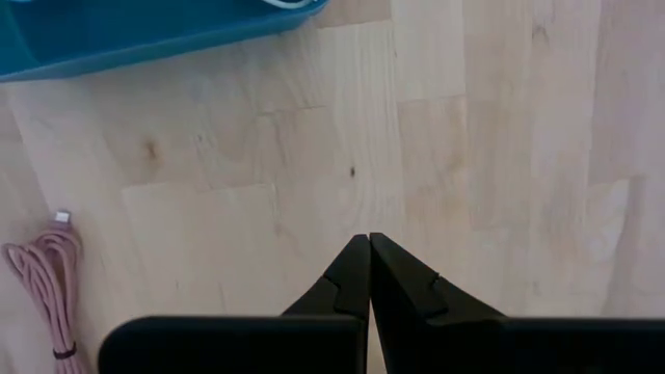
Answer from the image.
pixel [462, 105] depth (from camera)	23 centimeters
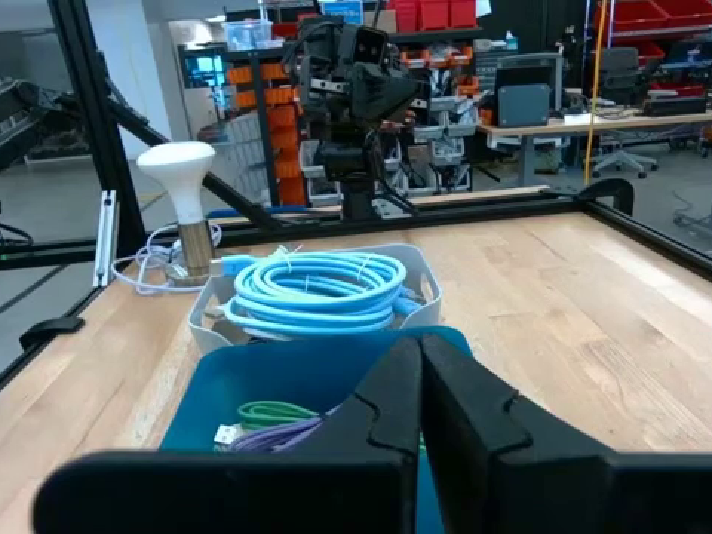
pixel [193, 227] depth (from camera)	63 centimeters
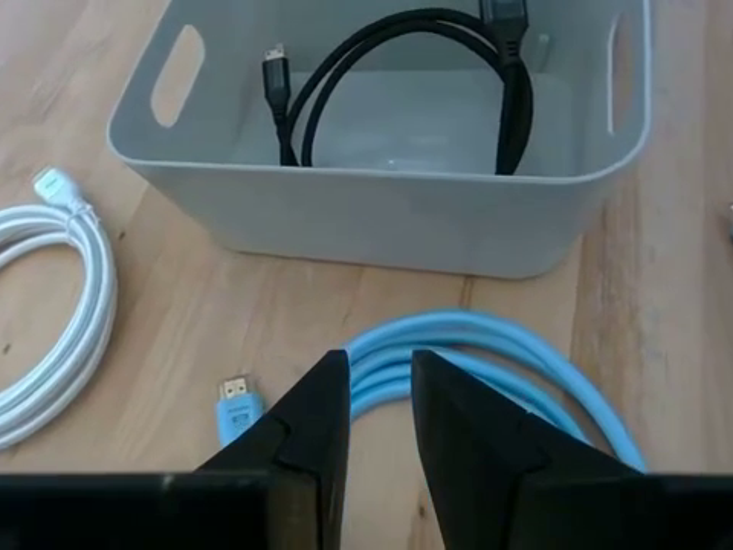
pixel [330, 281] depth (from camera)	24 centimeters
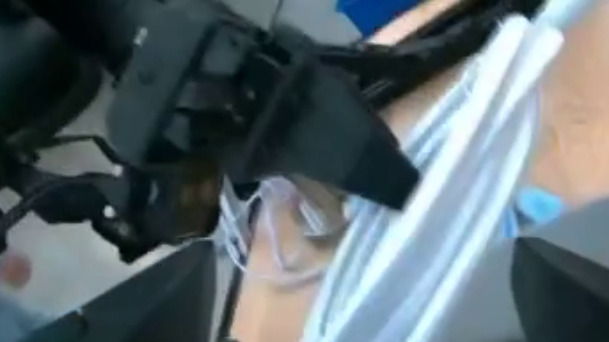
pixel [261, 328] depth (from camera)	50 centimeters
